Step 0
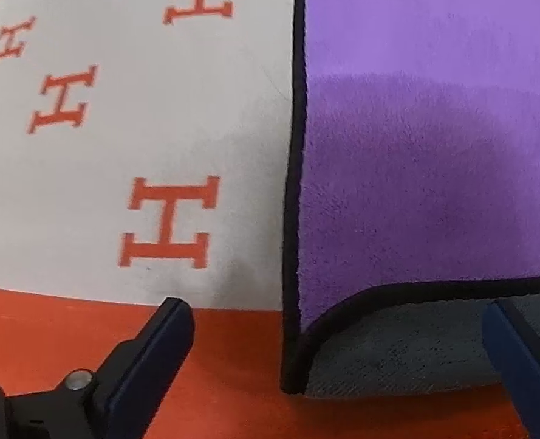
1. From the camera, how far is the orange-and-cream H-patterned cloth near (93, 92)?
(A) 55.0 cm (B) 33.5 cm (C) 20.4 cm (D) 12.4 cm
(C)
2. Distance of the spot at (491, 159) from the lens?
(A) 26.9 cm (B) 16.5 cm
(B)
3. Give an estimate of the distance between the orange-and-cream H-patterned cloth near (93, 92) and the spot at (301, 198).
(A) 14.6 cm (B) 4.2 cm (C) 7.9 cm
(A)
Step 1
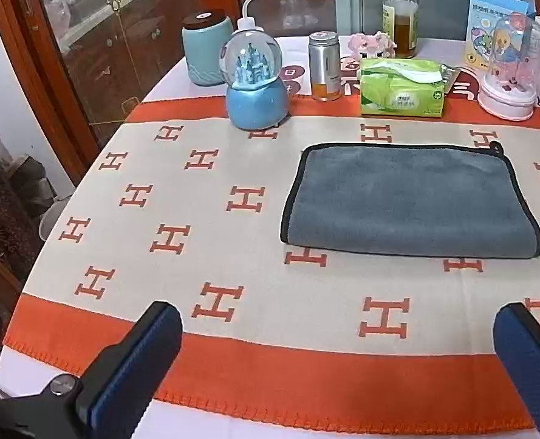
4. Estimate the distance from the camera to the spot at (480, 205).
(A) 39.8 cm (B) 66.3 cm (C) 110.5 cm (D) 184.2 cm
(A)
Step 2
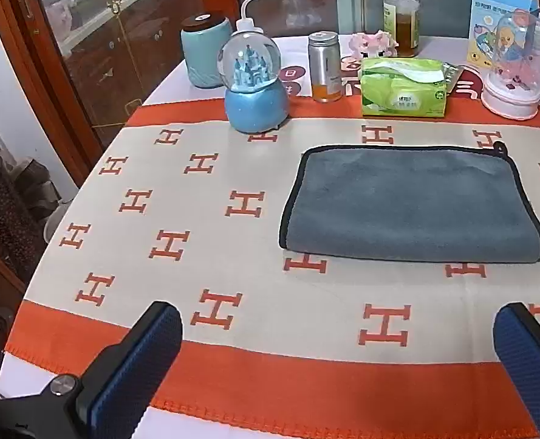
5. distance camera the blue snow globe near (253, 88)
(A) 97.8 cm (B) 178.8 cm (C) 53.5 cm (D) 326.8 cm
(C)
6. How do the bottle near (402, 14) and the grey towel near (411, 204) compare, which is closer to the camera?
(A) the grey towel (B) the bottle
(A)
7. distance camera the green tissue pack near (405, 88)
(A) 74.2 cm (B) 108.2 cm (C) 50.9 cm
(C)
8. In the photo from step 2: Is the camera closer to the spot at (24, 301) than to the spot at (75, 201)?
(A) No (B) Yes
(B)
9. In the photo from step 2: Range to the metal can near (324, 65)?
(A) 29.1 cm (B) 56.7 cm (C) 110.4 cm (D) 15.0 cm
(B)
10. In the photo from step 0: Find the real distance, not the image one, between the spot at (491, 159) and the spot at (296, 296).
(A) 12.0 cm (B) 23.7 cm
(A)
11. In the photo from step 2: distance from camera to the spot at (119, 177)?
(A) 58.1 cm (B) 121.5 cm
(A)
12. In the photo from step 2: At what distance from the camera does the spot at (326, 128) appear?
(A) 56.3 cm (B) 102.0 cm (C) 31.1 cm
(A)
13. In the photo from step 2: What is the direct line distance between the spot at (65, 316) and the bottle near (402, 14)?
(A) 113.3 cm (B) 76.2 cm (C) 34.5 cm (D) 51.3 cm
(B)
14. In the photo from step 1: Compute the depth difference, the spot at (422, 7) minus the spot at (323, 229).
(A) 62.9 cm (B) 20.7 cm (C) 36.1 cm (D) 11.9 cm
(C)
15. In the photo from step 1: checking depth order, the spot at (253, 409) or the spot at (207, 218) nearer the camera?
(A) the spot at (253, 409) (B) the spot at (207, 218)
(A)
